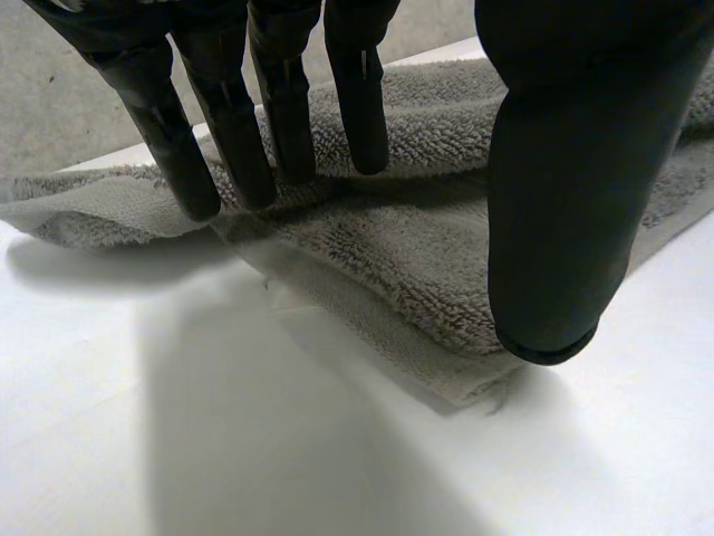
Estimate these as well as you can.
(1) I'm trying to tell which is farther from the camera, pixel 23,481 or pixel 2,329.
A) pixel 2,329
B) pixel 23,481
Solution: A)
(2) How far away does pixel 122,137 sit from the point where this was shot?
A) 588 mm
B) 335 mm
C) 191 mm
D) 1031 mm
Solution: A)
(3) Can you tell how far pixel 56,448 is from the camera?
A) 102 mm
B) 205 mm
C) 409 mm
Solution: B)
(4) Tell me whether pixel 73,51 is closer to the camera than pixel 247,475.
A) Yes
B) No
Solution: B)
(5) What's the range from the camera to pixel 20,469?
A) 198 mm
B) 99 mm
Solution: A)
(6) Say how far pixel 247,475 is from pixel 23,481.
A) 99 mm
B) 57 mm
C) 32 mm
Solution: A)
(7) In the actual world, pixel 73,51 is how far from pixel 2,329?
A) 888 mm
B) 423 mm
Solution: B)
